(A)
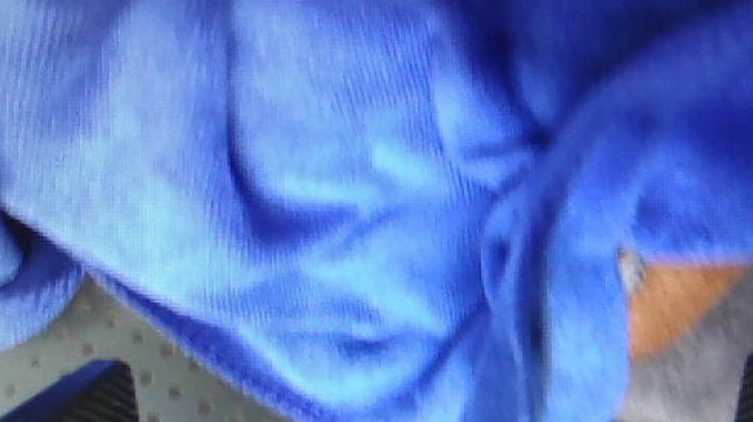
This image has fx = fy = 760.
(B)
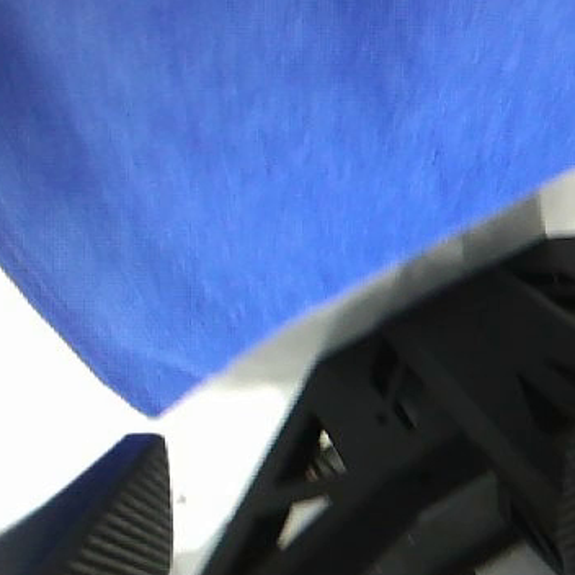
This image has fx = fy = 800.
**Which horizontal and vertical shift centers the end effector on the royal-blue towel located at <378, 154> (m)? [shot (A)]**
left: 0.012 / up: 0.026

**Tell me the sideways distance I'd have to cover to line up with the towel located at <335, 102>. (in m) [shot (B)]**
left: 0.005

